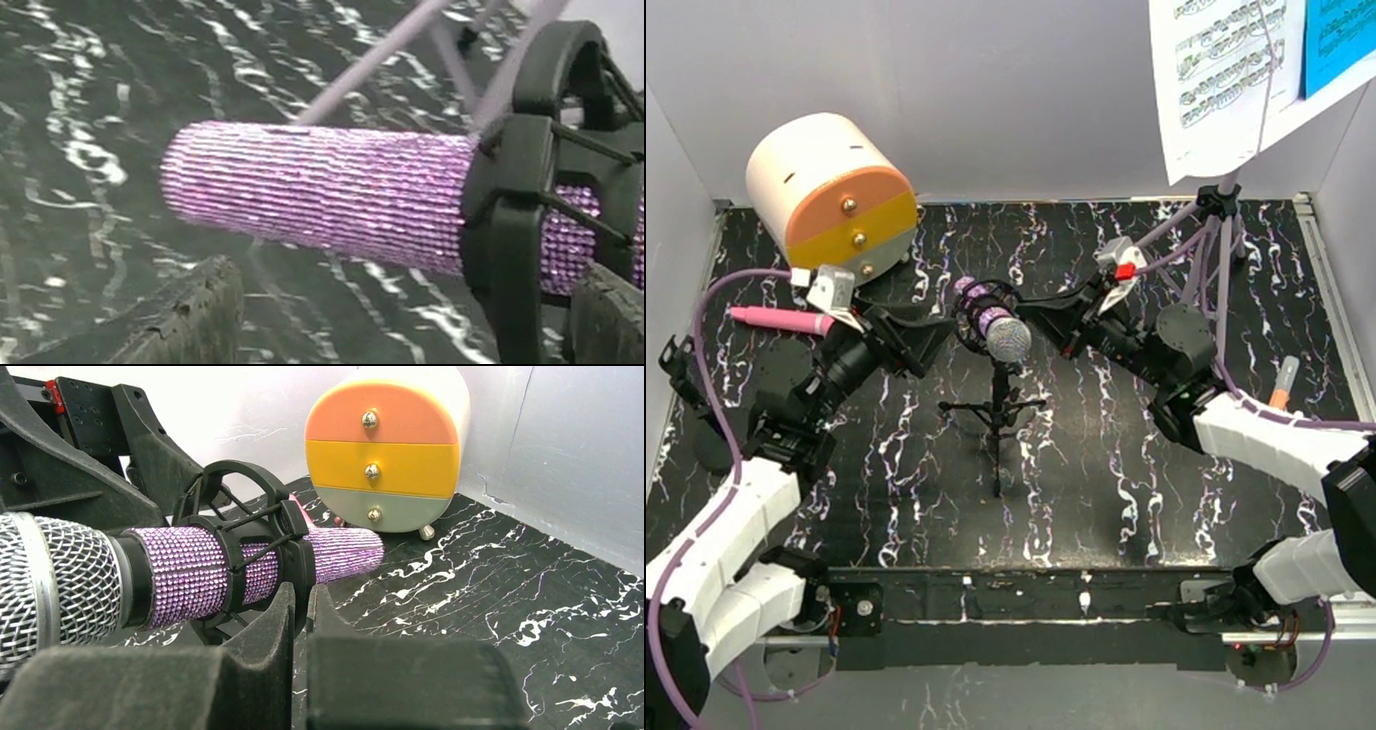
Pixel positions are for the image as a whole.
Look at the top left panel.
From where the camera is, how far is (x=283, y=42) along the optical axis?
0.658 m

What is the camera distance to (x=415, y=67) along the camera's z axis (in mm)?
697

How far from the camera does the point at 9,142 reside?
496mm

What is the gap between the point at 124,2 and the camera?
630 mm

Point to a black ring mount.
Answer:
(529, 218)

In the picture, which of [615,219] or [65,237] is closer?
[615,219]

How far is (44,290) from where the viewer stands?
43.1cm

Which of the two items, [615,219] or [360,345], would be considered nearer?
[615,219]

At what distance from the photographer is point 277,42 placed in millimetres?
657

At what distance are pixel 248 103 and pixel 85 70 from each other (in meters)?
0.117

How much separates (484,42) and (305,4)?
0.636ft

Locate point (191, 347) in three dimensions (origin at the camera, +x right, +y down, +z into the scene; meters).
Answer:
(-0.019, 0.025, 0.119)

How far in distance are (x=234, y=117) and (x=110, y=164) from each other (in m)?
0.104

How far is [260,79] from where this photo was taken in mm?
616

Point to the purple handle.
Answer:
[354, 189]

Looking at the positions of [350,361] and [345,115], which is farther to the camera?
[345,115]

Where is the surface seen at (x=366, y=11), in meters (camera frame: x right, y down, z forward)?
(0.045, -0.167, 0.739)

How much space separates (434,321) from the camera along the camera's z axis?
0.494 meters

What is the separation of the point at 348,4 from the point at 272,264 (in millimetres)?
340
